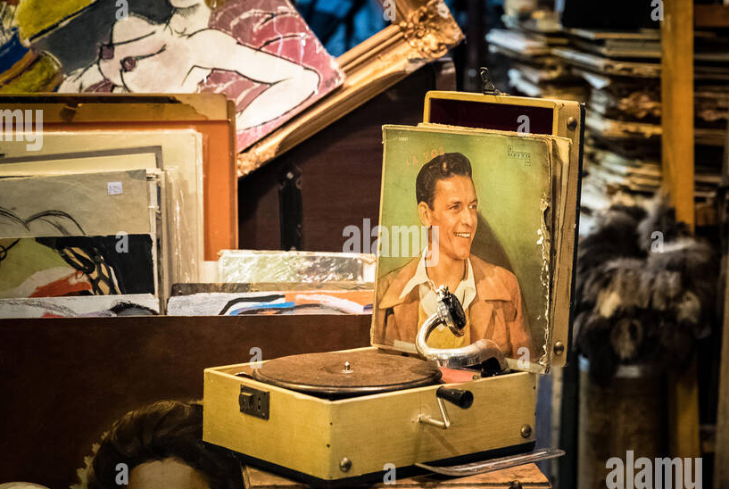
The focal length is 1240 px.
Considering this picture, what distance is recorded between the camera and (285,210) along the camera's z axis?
270 centimetres

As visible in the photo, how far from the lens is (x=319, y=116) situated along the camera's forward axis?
8.63ft

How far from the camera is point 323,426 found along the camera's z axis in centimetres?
169

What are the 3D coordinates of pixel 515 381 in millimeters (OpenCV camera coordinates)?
(228, 207, 1862)

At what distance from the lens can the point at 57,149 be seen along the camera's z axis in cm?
235

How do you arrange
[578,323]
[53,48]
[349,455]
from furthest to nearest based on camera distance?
[578,323]
[53,48]
[349,455]

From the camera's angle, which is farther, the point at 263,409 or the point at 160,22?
the point at 160,22

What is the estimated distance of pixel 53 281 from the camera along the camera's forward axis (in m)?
2.22

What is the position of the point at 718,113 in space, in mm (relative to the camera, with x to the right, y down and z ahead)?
(1002, -370, 3503)

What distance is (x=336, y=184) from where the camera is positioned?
2691 mm

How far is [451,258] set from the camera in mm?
1990

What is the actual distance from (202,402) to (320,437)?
0.42 meters

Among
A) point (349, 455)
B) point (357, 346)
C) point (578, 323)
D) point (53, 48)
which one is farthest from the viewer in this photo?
point (578, 323)

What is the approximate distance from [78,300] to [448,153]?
2.31 feet

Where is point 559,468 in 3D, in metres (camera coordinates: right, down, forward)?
(0.61, 0.70, 3.84)

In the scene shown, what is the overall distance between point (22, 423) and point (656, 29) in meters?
2.25

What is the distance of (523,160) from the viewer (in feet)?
6.32

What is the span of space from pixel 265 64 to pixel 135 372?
2.74 ft

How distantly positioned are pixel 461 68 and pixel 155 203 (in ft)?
8.08

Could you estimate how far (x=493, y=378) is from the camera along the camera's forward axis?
1.84 m

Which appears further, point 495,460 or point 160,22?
point 160,22

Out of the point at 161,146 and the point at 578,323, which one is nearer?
the point at 161,146

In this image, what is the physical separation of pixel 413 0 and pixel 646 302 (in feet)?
3.89
